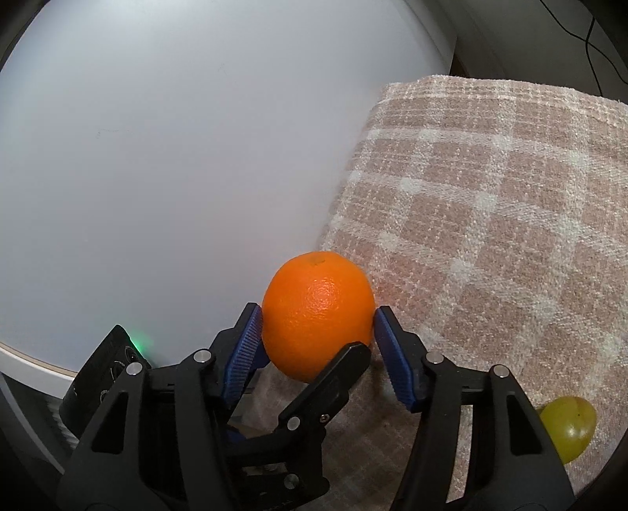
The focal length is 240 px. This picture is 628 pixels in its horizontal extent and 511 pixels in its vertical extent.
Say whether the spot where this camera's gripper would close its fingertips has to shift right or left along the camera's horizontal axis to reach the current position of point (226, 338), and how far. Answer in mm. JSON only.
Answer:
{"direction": "left", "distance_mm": 37}

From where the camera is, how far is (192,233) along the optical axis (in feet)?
0.43

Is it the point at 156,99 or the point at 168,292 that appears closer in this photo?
the point at 156,99

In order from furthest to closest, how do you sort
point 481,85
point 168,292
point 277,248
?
1. point 277,248
2. point 168,292
3. point 481,85

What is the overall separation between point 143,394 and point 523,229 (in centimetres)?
15.0

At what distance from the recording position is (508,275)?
7.4cm

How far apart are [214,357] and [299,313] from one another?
4.5 centimetres

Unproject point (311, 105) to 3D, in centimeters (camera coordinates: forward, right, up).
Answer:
(14.4, -0.3, 9.7)

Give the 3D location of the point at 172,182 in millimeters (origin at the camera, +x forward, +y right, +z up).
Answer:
(115, -81, 37)

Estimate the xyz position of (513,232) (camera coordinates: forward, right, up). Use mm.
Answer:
(75, 82, 7)

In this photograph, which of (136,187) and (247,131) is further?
(247,131)

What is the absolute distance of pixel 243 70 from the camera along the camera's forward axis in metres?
0.11

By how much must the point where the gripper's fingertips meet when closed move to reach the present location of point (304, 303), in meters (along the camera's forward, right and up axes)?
(-0.021, -0.006, 0.011)

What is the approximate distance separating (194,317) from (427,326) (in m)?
0.14

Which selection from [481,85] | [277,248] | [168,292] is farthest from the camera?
[277,248]

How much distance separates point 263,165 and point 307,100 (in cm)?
5.5

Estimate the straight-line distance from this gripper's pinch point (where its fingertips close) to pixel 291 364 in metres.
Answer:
0.03

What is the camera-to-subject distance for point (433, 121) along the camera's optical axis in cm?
11.4

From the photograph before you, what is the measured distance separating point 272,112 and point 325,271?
0.336 ft

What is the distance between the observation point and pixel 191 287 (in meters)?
0.14

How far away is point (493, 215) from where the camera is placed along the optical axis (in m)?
0.08

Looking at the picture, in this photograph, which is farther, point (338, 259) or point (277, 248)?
point (277, 248)

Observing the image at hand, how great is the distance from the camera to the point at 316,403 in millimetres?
86

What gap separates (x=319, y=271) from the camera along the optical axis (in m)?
0.12

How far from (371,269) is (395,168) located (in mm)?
61

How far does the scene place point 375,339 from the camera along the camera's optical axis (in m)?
0.11

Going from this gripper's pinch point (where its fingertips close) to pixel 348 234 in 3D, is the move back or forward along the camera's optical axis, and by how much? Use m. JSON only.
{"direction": "forward", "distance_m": 0.020}
